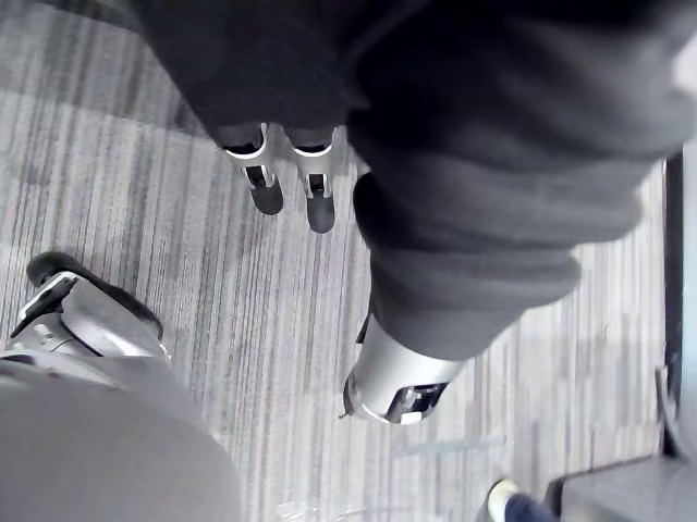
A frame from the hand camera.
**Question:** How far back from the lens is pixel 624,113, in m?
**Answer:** 0.064 metres

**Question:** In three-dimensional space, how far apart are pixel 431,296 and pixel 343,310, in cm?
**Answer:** 55.7 centimetres

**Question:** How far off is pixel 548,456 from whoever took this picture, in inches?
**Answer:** 33.5 inches

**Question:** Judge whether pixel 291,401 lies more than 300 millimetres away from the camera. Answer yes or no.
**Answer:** yes

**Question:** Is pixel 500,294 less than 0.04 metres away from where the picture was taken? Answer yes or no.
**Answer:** no

